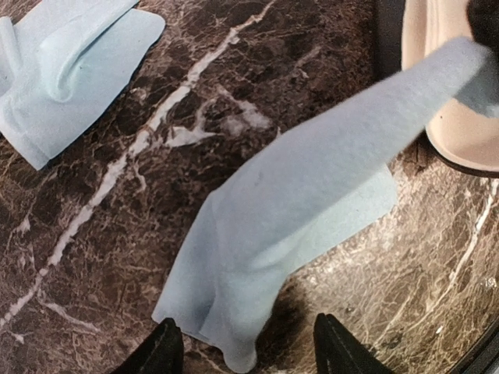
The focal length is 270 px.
How far left or right of the fingertips is the light blue cloth @ (70, 56) (inches)? A rough figure will do. Count right as positive.
=> -3
Estimate the distance between the camera and the light blue cloth @ (70, 56). (in inches) A rough figure will do.
=> 4
